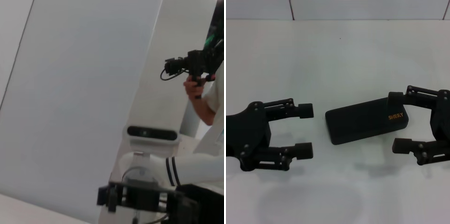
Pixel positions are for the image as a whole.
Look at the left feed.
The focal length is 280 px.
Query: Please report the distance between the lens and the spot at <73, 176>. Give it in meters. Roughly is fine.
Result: around 0.86 m
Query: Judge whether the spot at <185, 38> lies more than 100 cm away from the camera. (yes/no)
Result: yes
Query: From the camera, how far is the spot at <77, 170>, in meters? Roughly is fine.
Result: around 0.86 m
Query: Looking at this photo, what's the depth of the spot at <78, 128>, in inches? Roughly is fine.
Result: around 35 in
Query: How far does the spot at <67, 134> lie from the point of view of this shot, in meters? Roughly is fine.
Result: around 0.88 m
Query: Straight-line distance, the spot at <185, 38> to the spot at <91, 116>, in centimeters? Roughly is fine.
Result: around 142 cm
